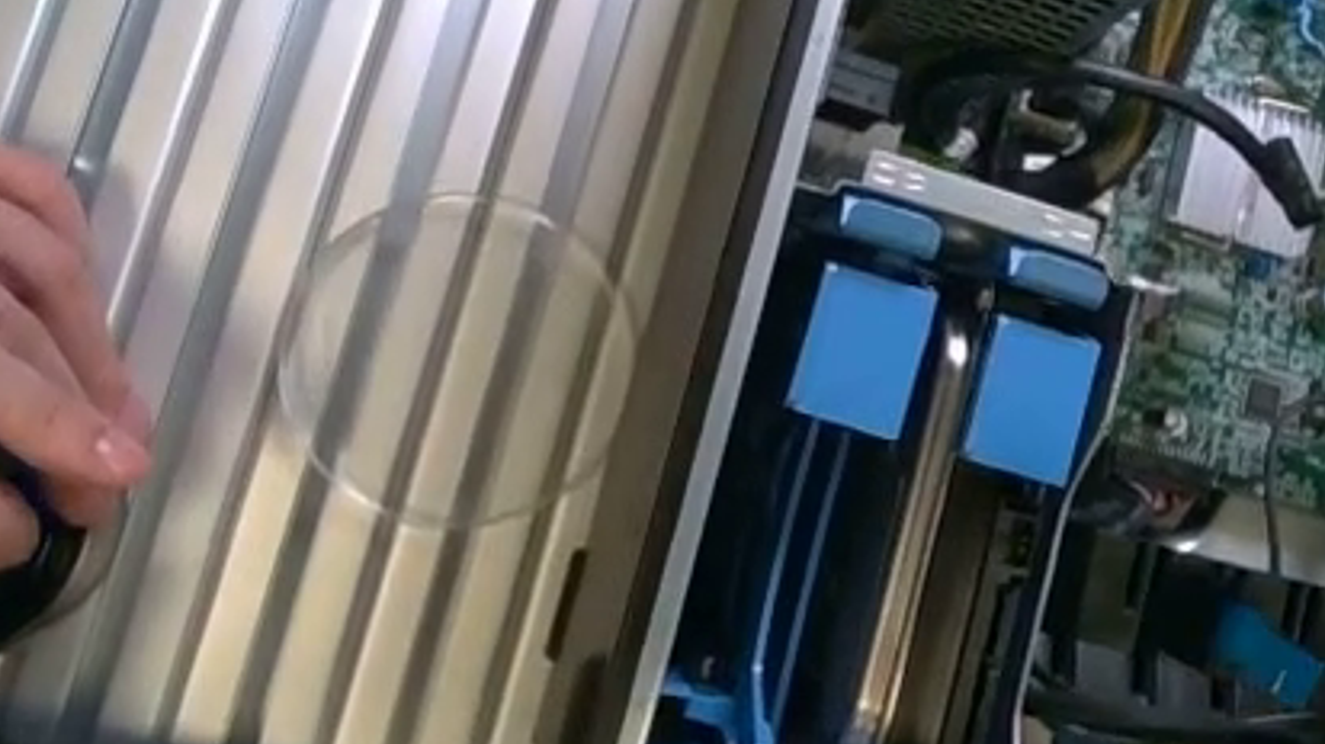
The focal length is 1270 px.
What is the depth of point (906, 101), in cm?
32.0
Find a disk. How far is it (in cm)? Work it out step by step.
Position in the image: (460, 363)
Edges: (382, 512), (532, 210)
Size in pixels = sqrt((532 - 382)**2 + (512 - 210)**2) = 337 px
True size ~ 9.4 cm
Distance from the camera = focal length * true size / size in pixels = 1270 * 9.4 / 337 = 35.4 cm
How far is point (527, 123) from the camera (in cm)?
36.6
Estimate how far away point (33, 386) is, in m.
0.276
